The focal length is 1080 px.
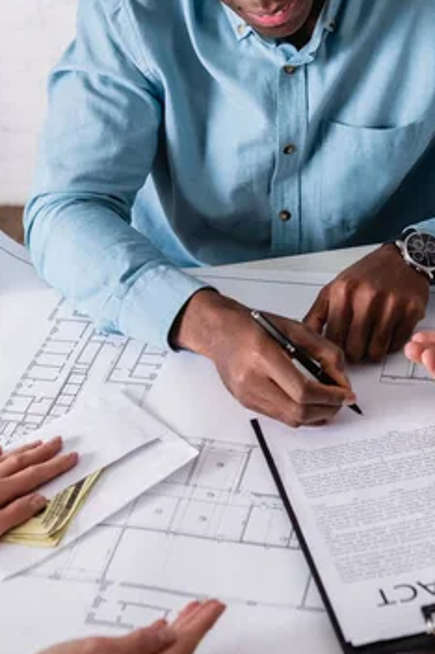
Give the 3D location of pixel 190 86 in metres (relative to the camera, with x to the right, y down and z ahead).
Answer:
(-0.04, -0.32, 1.41)

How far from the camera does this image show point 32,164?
2969mm

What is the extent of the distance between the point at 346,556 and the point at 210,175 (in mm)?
718

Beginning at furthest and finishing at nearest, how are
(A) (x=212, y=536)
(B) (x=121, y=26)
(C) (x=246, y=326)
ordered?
(B) (x=121, y=26)
(C) (x=246, y=326)
(A) (x=212, y=536)

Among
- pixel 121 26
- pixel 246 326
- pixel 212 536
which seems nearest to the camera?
pixel 212 536

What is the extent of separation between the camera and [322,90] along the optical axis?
137 cm

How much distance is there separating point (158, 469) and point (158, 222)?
0.69 metres

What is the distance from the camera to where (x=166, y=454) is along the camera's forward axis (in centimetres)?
101

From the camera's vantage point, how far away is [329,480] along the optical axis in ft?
3.14

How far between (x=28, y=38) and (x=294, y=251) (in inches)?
58.5

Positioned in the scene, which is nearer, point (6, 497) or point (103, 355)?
point (6, 497)

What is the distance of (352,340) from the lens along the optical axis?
44.6 inches

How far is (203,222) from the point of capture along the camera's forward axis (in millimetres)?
1549

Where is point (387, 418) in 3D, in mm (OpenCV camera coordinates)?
(161, 87, 1034)

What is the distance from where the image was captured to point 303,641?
818 millimetres

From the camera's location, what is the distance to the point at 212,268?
1317mm

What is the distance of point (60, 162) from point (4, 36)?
1.50m

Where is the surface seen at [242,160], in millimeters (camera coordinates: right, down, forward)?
(33, -222, 1434)

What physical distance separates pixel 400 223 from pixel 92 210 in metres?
0.50

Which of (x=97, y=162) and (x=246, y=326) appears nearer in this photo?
(x=246, y=326)

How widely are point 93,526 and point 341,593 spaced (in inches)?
8.8

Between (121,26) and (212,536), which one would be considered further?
(121,26)

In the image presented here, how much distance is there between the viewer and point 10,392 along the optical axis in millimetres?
1123
